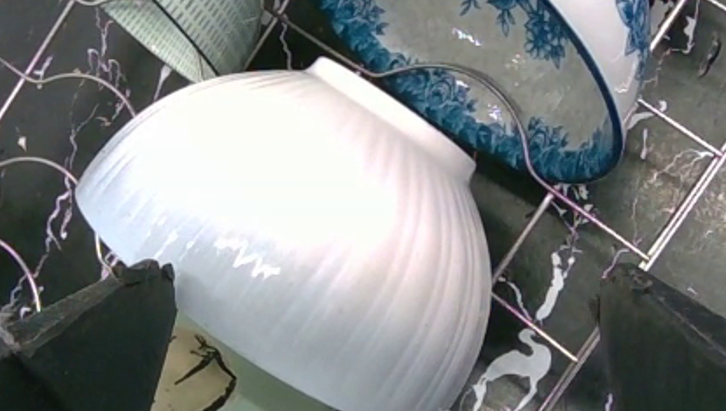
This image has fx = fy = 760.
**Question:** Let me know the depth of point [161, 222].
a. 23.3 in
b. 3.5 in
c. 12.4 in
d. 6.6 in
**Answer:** d

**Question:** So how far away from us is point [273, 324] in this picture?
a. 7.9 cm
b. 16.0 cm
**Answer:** b

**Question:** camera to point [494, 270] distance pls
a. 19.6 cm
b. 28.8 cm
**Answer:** b

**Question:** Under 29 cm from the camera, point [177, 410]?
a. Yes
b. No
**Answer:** a

